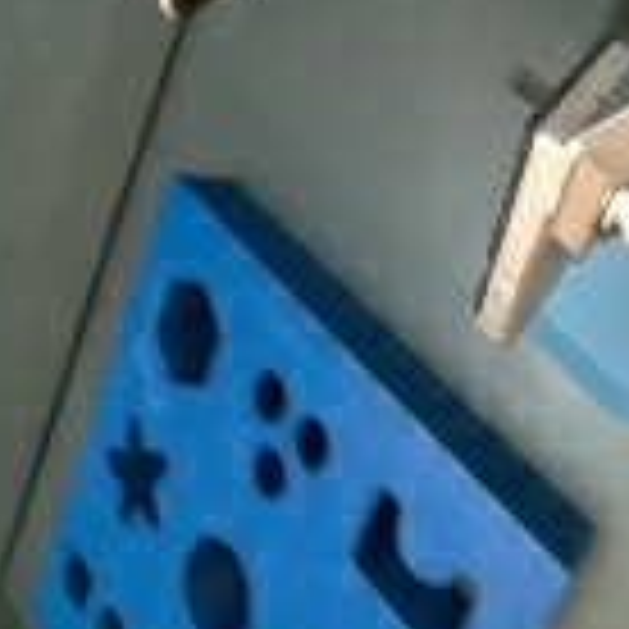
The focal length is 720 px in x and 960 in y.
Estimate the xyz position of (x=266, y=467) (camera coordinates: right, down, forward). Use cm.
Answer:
(-2.3, 5.4, 34.2)

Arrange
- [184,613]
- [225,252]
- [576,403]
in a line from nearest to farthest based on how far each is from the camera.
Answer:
[576,403] → [225,252] → [184,613]

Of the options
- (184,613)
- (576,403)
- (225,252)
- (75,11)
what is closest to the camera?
(576,403)

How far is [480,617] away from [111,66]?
29.5 cm

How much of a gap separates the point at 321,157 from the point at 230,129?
6.2 cm

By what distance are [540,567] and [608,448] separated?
5.8 centimetres

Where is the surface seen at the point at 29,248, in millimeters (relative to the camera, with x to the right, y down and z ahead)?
(-177, -31, 437)

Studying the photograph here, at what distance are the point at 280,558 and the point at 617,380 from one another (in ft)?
0.60

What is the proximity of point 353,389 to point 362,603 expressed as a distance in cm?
6.9

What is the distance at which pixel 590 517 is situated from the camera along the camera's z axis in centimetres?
30.7

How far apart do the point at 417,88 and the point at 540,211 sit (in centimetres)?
23.5

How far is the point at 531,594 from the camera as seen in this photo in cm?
27.2

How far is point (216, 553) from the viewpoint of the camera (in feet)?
1.25

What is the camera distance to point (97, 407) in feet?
1.29

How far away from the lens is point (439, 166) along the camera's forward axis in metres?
0.34

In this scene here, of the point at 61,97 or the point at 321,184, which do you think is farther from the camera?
the point at 61,97

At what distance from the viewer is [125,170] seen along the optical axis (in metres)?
0.43

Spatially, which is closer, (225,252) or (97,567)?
(225,252)

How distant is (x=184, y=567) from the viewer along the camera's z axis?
1.196 feet

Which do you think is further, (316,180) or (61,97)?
(61,97)

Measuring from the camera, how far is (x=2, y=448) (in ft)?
1.60

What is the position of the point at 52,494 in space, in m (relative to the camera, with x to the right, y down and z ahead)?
(-0.182, 0.094, 0.495)

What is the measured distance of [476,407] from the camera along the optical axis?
0.33 metres
